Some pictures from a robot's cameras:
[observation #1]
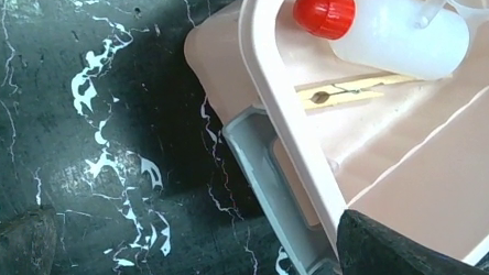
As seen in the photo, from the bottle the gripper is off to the left.
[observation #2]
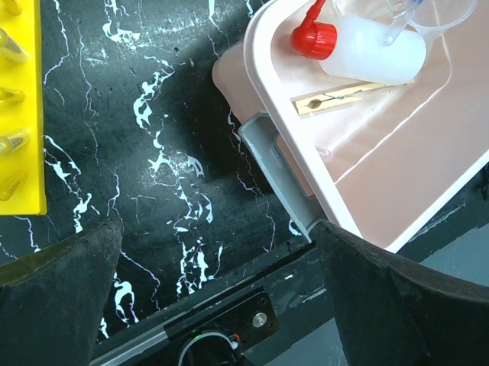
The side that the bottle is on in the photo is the right.
